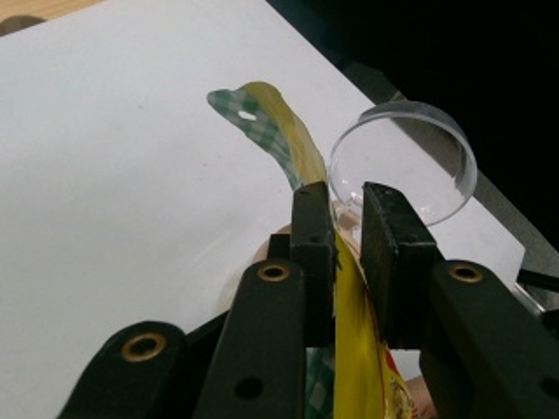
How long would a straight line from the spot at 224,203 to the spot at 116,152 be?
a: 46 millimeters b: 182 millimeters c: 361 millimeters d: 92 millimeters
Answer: d
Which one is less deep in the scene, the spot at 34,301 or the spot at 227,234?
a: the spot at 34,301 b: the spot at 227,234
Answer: a
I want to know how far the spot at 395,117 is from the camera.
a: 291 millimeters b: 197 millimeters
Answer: b
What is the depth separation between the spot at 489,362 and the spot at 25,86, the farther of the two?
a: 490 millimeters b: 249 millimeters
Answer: b
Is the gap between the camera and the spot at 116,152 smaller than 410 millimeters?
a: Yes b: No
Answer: a
